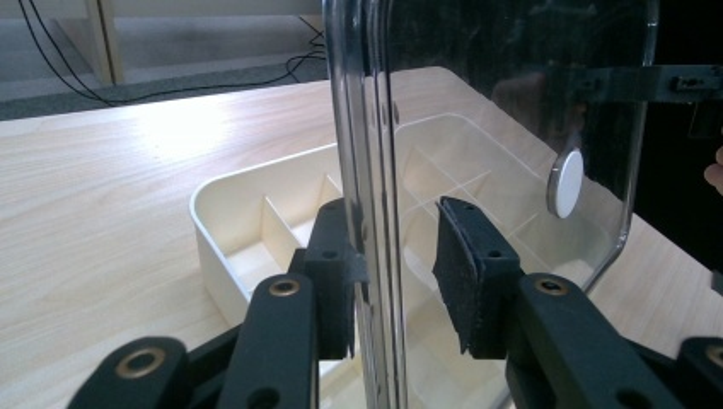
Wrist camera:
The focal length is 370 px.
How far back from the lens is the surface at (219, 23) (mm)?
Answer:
Depth: 1810 millimeters.
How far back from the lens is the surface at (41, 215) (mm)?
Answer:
Depth: 261 millimeters.
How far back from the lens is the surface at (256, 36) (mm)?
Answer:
Depth: 1835 millimeters.
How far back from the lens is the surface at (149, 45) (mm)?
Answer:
Depth: 1515 millimeters.
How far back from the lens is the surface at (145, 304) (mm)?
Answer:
Depth: 243 millimeters.
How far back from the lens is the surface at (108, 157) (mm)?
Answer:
Depth: 312 millimeters.
